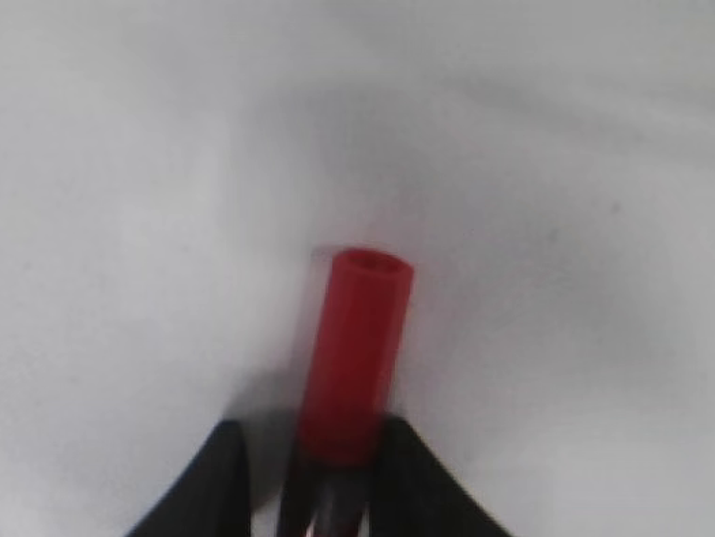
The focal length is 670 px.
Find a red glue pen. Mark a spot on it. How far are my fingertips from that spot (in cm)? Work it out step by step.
Where the fingertips would meet: pixel (307, 442), depth ~ 12.1 cm
Red glue pen: pixel (369, 280), depth ~ 9.4 cm
Ahead = object depth - fingertip depth = 9.4 - 12.1 = -2.7 cm
Right of the fingertips ~ 0.9 cm
Down from the fingertips ~ -2.9 cm
Straight-line distance = sqrt(ahead**2 + right**2 + down**2) = sqrt((-2.7)**2 + 0.9**2 + (-2.9)**2) = 4.1 cm
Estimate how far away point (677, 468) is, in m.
0.117
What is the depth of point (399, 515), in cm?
9.2
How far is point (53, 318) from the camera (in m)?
0.109
